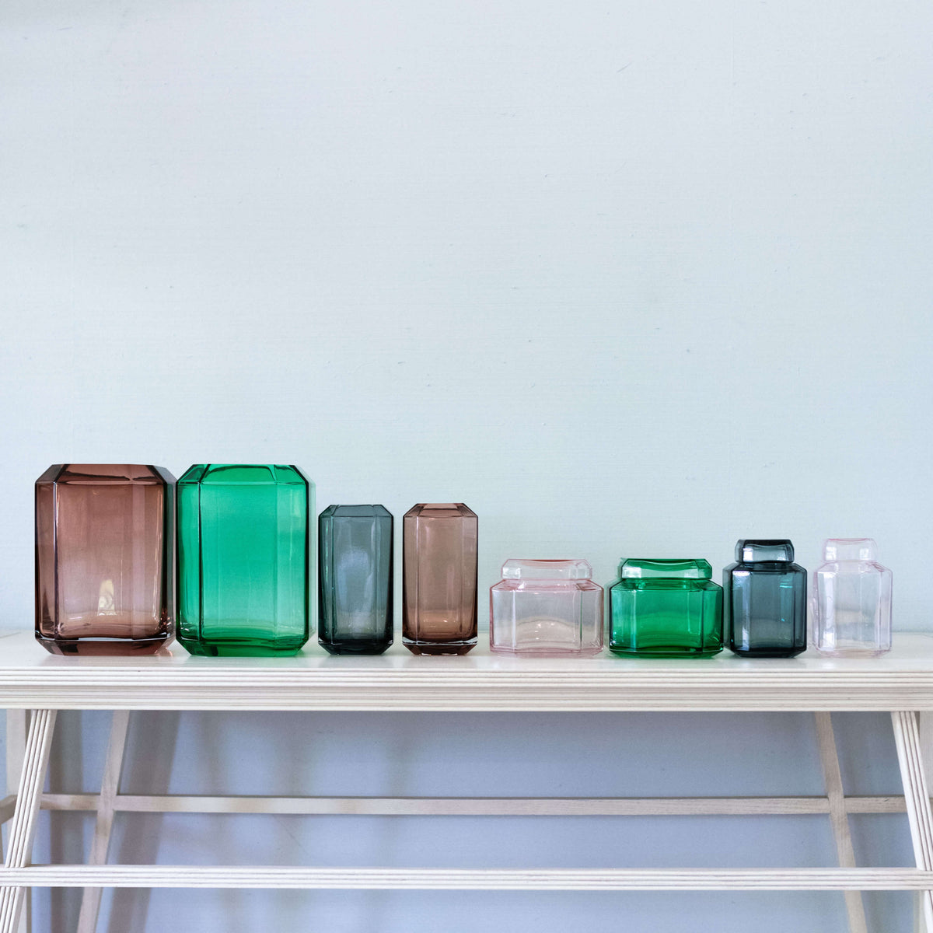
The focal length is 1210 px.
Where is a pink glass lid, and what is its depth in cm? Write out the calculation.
Pixel: (546, 570)
Edges: (502, 569), (592, 571)
Size in pixels = √((592 - 502)² + (571 - 569)²) = 90 px
Actual size ≈ 12.6 cm
Distance = focal length · actual size / size in pixels = 1210 · 12.6 / 90 = 169.4 cm
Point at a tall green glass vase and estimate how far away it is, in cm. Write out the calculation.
Pixel: (244, 559)
Edges: (242, 654), (246, 466)
Size in pixels = √((246 - 242)² + (654 - 466)²) = 188 px
Actual size ≈ 26.1 cm
Distance = focal length · actual size / size in pixels = 1210 · 26.1 / 188 = 168.0 cm
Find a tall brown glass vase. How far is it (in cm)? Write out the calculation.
Pixel: (104, 559)
Edges: (103, 652), (106, 463)
Size in pixels = √((106 - 103)² + (652 - 463)²) = 189 px
Actual size ≈ 26.1 cm
Distance = focal length · actual size / size in pixels = 1210 · 26.1 / 189 = 167.1 cm
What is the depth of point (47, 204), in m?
1.995
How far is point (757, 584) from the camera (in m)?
1.678
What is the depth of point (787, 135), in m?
1.982
